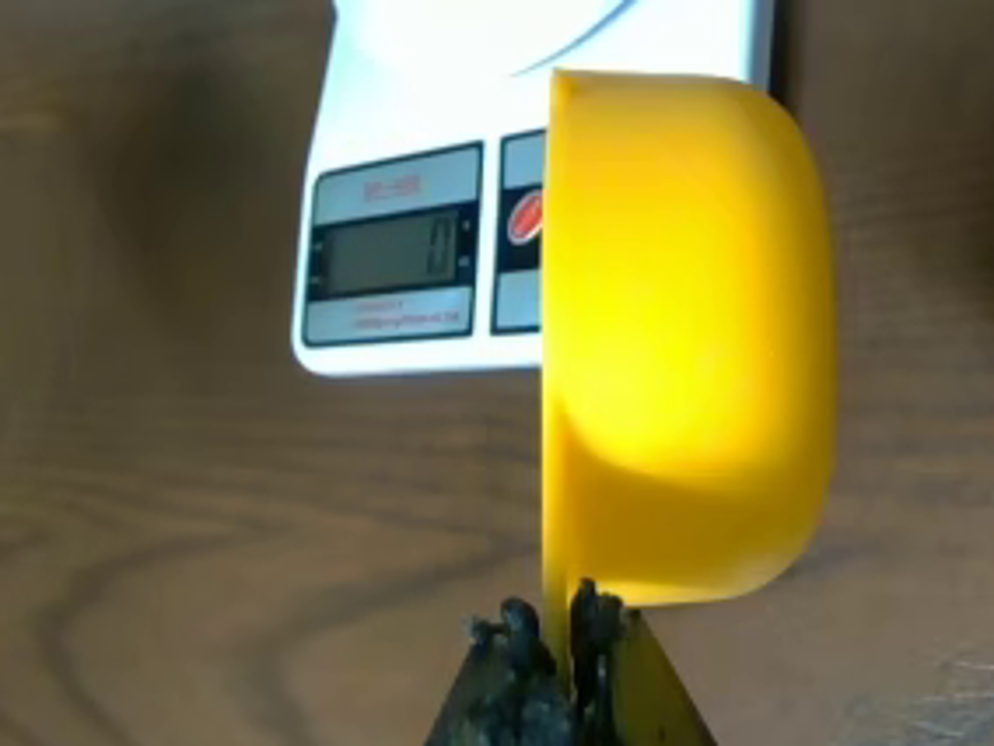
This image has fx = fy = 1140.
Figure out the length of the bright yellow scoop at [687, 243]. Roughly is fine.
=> 2 inches.
